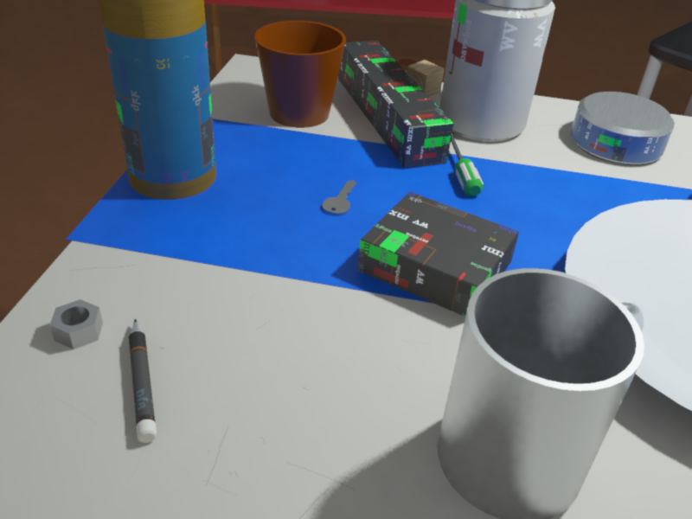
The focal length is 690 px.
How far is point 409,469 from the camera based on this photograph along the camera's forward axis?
35.7 cm

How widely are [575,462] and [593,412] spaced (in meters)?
0.036

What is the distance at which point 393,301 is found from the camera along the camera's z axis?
45.8 centimetres

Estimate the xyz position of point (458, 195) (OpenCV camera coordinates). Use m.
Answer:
(0.091, -0.052, 0.562)

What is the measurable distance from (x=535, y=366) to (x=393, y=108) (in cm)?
29.6

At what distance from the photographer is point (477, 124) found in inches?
24.53

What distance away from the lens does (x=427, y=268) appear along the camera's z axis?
44.4 centimetres

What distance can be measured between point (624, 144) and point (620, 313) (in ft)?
1.094

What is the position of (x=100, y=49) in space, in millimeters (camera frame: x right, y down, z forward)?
(-865, -740, 2428)

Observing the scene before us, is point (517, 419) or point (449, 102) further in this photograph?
point (449, 102)

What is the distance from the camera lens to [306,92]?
61.1 centimetres

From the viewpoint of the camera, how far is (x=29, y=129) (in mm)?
1966

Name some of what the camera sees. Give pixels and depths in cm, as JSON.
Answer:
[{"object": "can", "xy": [622, 128], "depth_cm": 59.8}, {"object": "screwdriver", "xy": [467, 173], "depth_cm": 56.0}, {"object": "box", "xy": [435, 251], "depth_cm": 45.6}]

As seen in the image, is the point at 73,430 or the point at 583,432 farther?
the point at 73,430

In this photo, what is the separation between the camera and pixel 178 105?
0.490m

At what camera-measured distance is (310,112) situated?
629 millimetres

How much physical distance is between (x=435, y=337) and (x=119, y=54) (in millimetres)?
284

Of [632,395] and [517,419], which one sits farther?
[632,395]
